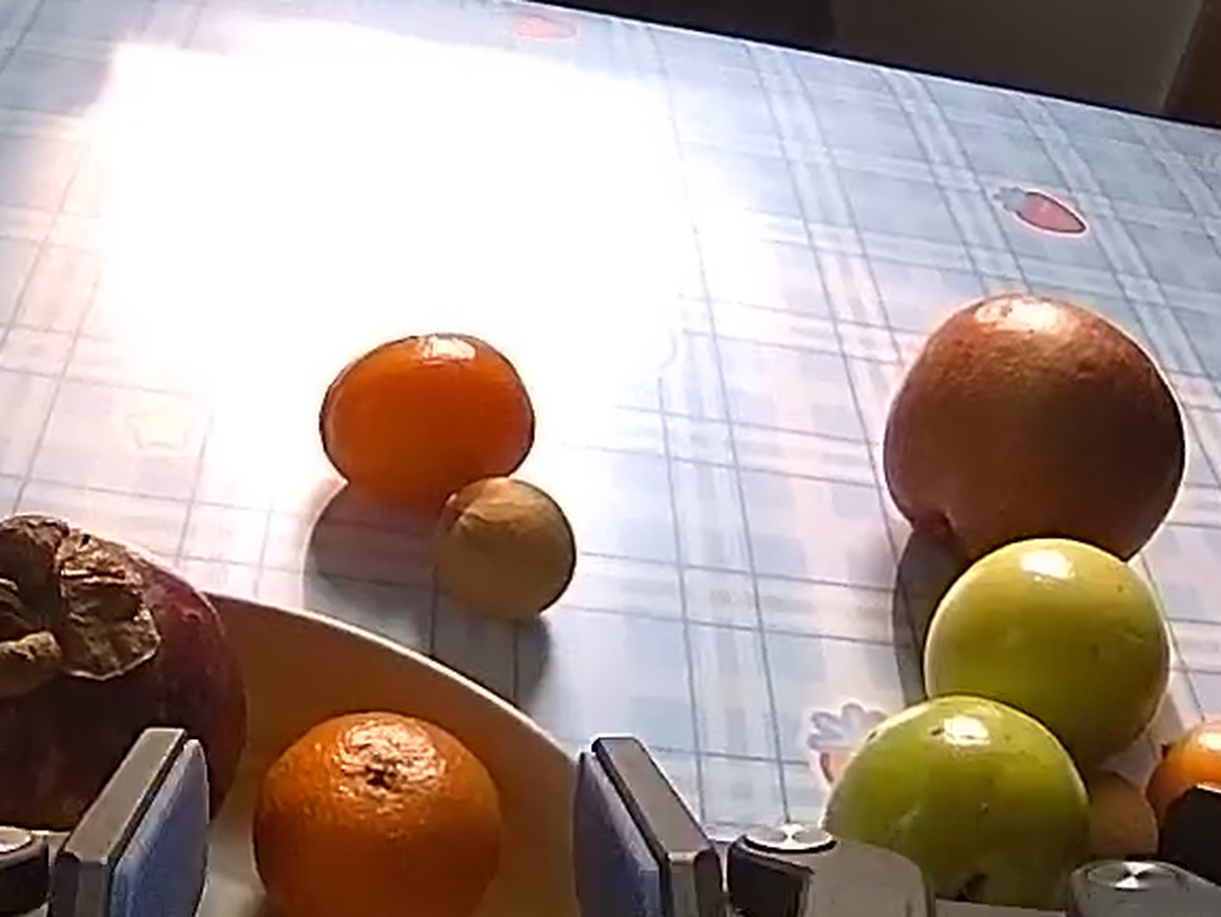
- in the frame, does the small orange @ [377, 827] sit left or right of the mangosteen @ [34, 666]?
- right
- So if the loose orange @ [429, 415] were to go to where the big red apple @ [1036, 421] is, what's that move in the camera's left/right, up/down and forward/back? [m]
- right 0.121 metres, down 0.001 metres, back 0.014 metres
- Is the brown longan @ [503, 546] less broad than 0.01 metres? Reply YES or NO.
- NO
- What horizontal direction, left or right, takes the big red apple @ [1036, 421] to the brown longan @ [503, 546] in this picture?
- left
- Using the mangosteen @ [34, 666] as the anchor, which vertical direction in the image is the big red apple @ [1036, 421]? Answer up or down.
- up
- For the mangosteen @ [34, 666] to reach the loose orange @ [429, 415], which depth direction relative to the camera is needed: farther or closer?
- farther
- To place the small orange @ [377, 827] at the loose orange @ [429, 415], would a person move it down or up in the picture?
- up
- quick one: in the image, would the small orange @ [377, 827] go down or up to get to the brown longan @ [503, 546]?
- up
